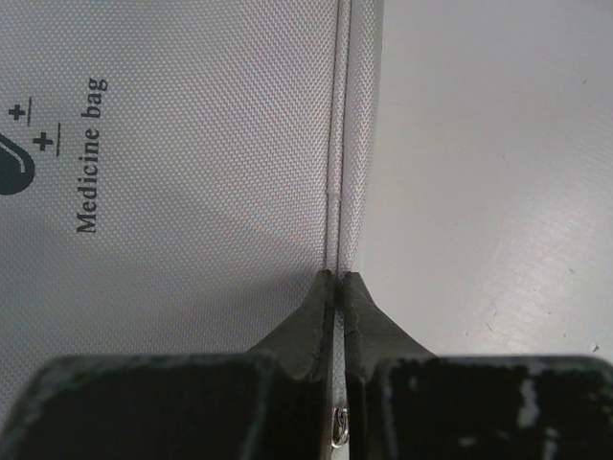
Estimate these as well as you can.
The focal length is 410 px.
What's the range from the camera to the surface at <475, 325> in metres? approximately 0.224m
In this picture, how far from the camera is the surface at <115, 171> in metres? approximately 0.160m
Is the surface at <609, 167> less than 0.52m from the camera? yes
How much distance separates the camera from the surface at <476, 32> in metres? approximately 0.230m
